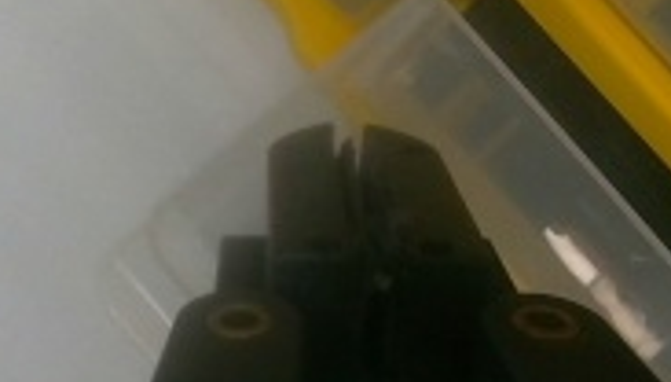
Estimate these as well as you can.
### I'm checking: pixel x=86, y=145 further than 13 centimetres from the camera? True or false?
true

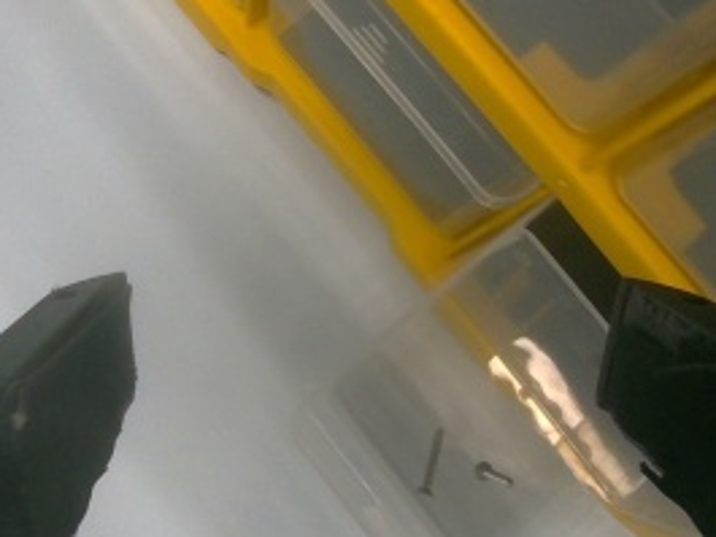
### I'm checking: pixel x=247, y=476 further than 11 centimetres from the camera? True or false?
true

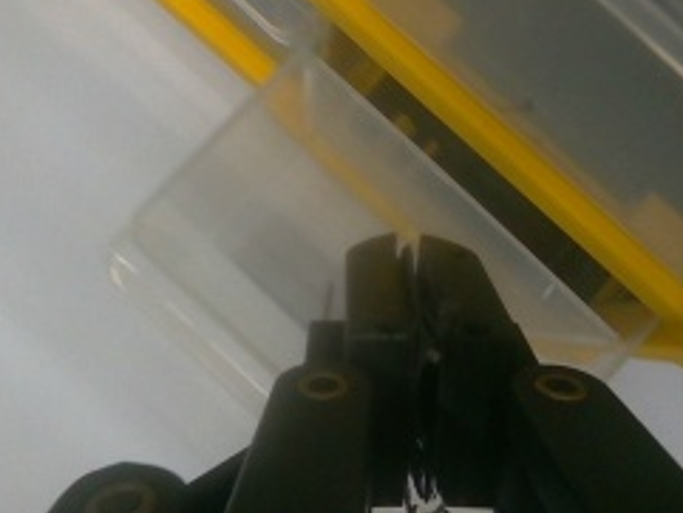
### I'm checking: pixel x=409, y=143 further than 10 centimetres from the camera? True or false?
true

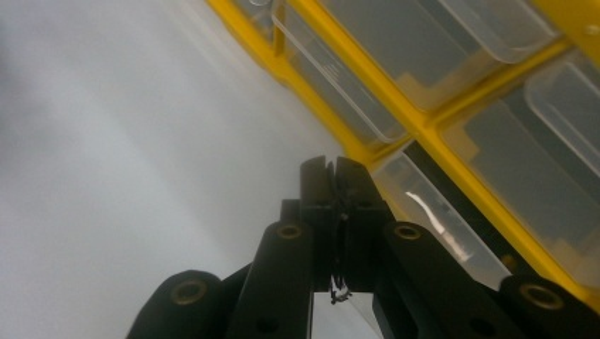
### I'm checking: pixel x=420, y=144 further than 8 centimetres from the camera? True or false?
true

